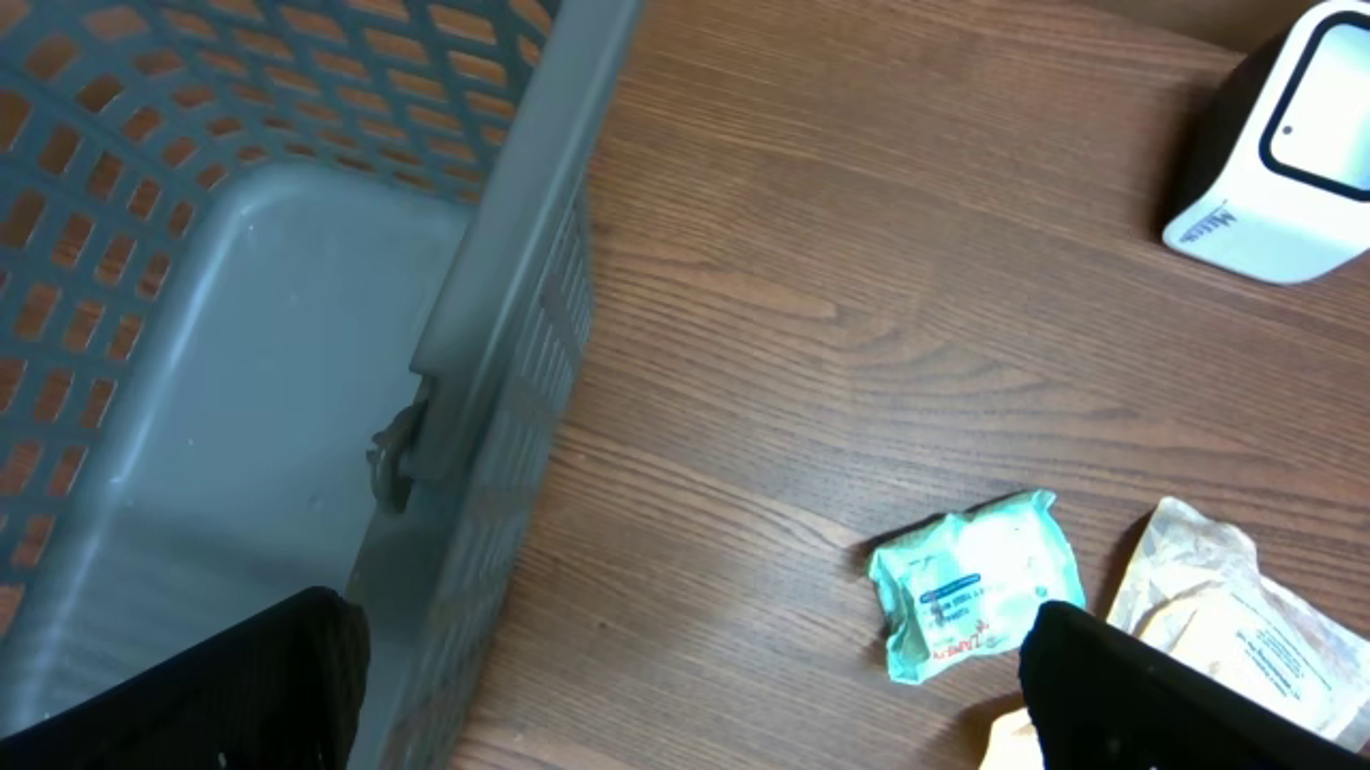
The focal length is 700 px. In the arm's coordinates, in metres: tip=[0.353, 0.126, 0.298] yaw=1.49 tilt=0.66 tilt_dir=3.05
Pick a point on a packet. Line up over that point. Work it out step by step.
Packet: at (968, 574)
Going straight down, the gripper lands at: (678, 554)
Offset right in the picture ~ 0.153 m
Offset up in the picture ~ -0.009 m
Picture right, in the arm's axes = (cos(yaw), sin(yaw)) = (cos(1.49), sin(1.49)) = (0.081, 0.997)
Picture up, in the arm's axes = (-sin(yaw), cos(yaw)) = (-0.997, 0.081)
Move = offset right * picture right + offset up * picture up = 0.153 * (0.081, 0.997) + (-0.009) * (-0.997, 0.081) = (0.021, 0.152) m
Target = tip + move = (0.353, 0.126) + (0.021, 0.152) = (0.374, 0.278) m
Distance to move = sqrt(0.021**2 + 0.152**2) = 0.153 m
Lined up to begin with (within 0.02 m)? 0.153 >= 0.02, so no
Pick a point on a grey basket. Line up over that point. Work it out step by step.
Grey basket: at (296, 279)
Going straight down, the gripper lands at: (678, 554)
Offset right in the picture ~ -0.221 m
Offset up in the picture ~ 0.153 m
Picture right, in the arm's axes = (cos(yaw), sin(yaw)) = (cos(1.49), sin(1.49)) = (0.081, 0.997)
Picture up, in the arm's axes = (-sin(yaw), cos(yaw)) = (-0.997, 0.081)
Move = offset right * picture right + offset up * picture up = -0.221 * (0.081, 0.997) + 0.153 * (-0.997, 0.081) = (-0.170, -0.208) m
Target = tip + move = (0.353, 0.126) + (-0.170, -0.208) = (0.183, -0.082) m
Distance to move = sqrt((-0.170)**2 + (-0.208)**2) = 0.269 m
Lined up to begin with (within 0.02 m)? 0.269 >= 0.02, so no
